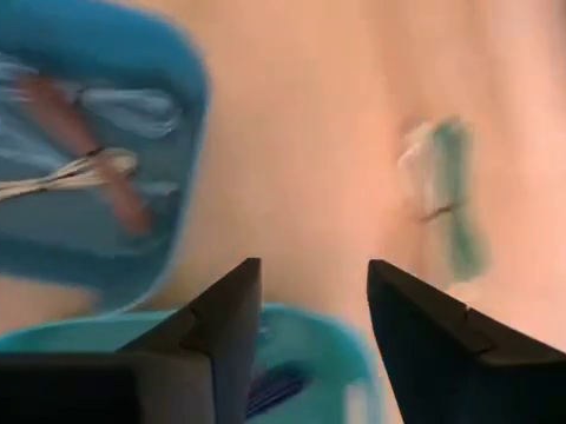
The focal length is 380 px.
| the blue tray seen at x=46, y=237 depth estimate | 0.330 m. |
| fingertip-to-blue tray seen at x=46, y=237 lateral offset | Left 0.216 m. |
